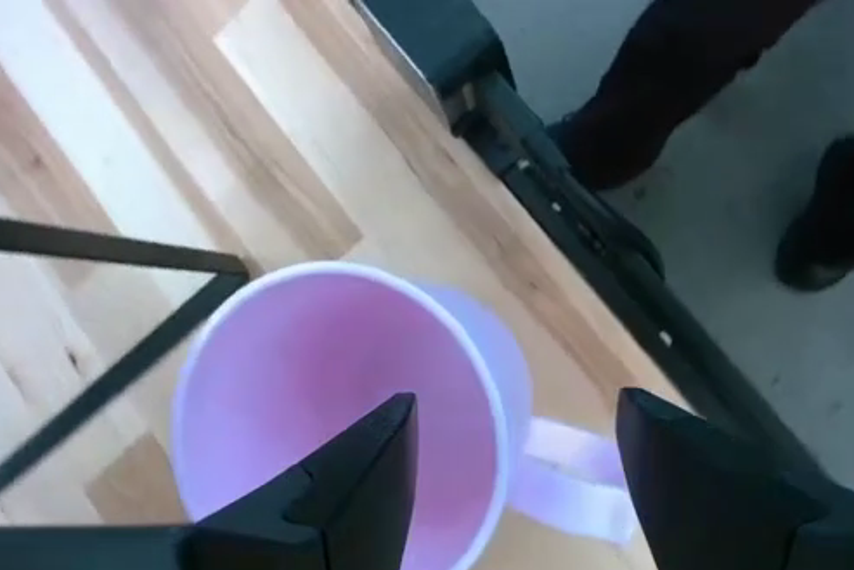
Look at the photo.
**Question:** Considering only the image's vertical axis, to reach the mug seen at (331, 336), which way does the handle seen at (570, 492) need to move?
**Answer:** up

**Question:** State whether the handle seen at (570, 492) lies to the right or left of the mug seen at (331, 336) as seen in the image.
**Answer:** right

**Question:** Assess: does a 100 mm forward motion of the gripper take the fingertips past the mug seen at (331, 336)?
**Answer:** Yes

